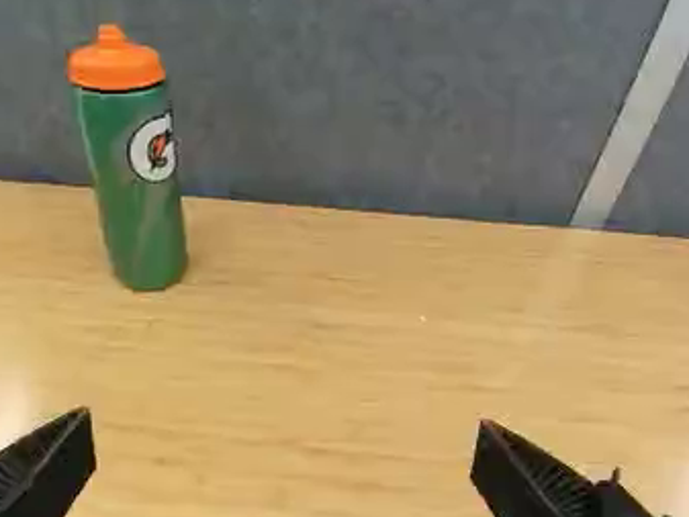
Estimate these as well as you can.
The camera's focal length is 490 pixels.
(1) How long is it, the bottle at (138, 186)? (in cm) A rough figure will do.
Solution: 22
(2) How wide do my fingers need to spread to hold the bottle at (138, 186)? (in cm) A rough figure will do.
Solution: 7
